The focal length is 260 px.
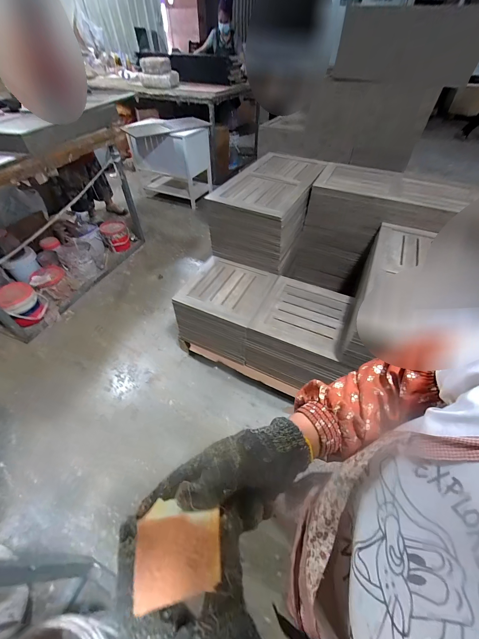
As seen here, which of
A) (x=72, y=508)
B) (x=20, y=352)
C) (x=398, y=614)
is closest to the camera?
(x=398, y=614)

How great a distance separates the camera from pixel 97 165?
1891 mm

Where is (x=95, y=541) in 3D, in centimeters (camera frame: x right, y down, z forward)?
(-52.4, 80.8, 93.0)

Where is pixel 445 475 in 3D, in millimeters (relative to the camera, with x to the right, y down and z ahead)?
(146, 110, 181)

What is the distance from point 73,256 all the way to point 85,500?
52.98 inches

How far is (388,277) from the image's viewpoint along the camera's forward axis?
3.419 ft

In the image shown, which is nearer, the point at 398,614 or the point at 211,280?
the point at 398,614

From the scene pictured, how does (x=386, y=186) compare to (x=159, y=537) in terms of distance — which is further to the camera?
(x=386, y=186)

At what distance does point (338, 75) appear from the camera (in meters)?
1.460

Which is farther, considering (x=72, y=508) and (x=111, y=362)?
(x=111, y=362)

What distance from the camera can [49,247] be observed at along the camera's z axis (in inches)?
68.46

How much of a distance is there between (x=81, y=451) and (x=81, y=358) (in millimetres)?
486

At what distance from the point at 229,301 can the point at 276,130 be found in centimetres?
142.5

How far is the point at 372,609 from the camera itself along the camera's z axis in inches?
6.66

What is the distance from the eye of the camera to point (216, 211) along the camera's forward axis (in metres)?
1.122

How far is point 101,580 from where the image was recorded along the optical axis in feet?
2.749

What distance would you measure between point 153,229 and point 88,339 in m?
1.067

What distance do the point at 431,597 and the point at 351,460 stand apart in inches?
3.75

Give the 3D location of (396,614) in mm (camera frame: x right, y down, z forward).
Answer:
(97, 183, 158)

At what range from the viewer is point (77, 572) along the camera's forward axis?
0.779 meters

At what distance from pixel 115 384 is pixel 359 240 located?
4.882 ft

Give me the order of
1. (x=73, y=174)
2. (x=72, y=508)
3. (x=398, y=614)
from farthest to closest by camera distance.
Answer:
1. (x=73, y=174)
2. (x=72, y=508)
3. (x=398, y=614)

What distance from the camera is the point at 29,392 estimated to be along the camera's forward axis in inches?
48.34
